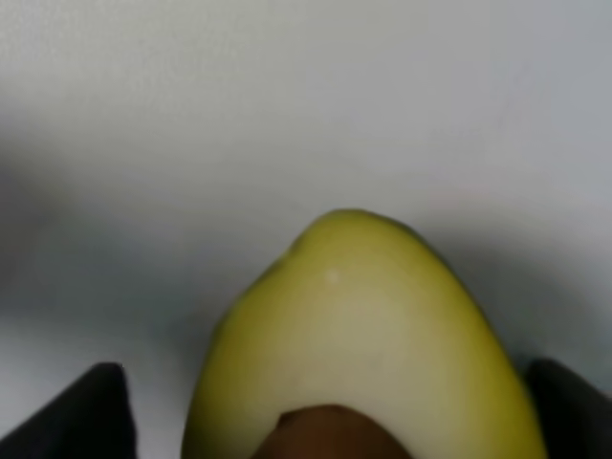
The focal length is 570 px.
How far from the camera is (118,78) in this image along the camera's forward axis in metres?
0.12

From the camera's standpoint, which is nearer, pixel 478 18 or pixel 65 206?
pixel 478 18

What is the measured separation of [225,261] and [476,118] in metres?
0.06

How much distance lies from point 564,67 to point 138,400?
0.10 meters

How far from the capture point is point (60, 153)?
5.04 inches

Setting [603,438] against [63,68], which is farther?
[63,68]

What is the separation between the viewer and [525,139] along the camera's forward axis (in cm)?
11.4

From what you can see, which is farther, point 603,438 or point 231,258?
point 231,258

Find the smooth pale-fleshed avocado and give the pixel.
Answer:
(354, 326)

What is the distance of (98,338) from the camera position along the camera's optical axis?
0.15 m

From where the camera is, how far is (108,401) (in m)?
0.10

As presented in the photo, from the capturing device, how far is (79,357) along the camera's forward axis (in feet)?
0.49

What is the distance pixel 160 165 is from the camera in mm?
126

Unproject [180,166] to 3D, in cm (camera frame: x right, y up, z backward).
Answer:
(-2.7, 1.4, -12.6)

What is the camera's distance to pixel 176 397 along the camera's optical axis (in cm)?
15.0

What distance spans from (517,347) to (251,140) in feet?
0.25

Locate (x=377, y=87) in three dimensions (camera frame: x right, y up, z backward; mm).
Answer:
(14, 29, -114)
